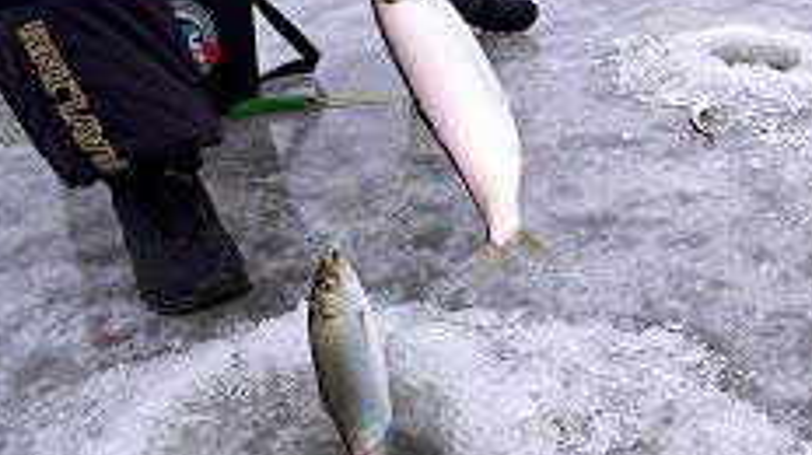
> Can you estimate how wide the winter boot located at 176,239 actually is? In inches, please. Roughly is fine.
Around 4 inches, I'd say.
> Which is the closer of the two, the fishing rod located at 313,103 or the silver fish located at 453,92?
The silver fish.
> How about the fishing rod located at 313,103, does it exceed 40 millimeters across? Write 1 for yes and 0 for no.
0
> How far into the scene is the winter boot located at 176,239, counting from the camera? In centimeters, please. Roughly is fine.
About 135 centimeters.
